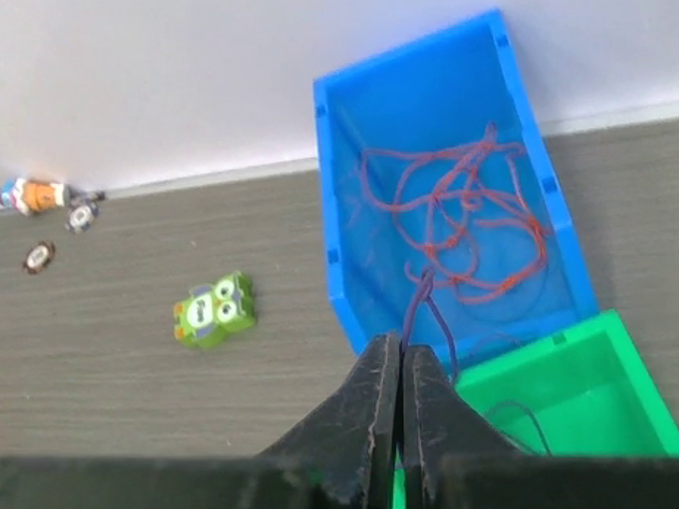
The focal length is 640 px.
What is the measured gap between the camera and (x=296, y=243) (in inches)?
22.93

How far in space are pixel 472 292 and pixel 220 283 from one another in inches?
8.84

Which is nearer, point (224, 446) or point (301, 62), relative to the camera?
point (224, 446)

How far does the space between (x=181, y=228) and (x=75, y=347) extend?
0.151m

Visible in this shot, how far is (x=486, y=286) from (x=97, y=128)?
0.433 metres

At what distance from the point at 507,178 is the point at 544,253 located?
3.10 inches

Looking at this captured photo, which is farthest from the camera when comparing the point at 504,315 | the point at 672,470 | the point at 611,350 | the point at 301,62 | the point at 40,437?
the point at 40,437

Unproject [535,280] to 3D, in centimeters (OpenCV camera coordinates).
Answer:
(14.4, 1.9, 45.5)

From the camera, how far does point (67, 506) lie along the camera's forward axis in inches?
1.35

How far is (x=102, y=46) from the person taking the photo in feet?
1.887

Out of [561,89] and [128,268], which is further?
[128,268]

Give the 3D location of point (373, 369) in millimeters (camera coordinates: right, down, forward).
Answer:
(7, 22, 119)

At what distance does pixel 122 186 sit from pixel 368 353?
66.7 cm

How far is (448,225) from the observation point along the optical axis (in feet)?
1.680

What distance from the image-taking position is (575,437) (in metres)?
0.386

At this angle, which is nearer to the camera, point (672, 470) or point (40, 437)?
point (672, 470)

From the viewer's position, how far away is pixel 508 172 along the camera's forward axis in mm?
508

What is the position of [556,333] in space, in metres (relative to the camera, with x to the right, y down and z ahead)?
(0.123, 0.045, 0.349)

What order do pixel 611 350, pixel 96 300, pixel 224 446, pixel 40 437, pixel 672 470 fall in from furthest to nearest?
pixel 96 300, pixel 40 437, pixel 224 446, pixel 611 350, pixel 672 470

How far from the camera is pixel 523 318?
1.460 ft

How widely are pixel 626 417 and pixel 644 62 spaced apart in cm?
27.5

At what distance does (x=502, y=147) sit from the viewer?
1.708 ft

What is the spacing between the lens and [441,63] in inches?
19.00
